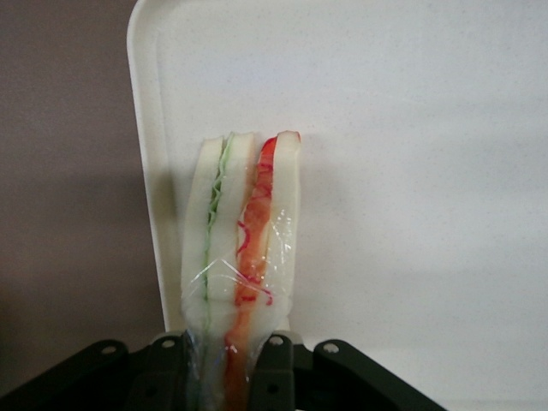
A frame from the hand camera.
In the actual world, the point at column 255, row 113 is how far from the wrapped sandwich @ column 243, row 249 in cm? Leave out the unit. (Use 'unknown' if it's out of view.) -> 8.2
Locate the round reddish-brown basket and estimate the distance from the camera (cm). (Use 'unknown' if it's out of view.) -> unknown
